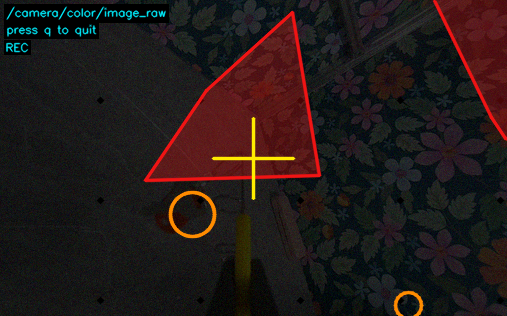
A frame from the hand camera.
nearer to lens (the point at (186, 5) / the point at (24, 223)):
the point at (24, 223)
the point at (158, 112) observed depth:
16 inches
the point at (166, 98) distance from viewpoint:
17 inches
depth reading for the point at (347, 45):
28 inches
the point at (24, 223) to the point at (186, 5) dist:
18 inches
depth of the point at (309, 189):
30 inches
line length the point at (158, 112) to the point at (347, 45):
25 inches
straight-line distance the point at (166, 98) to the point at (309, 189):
21 inches
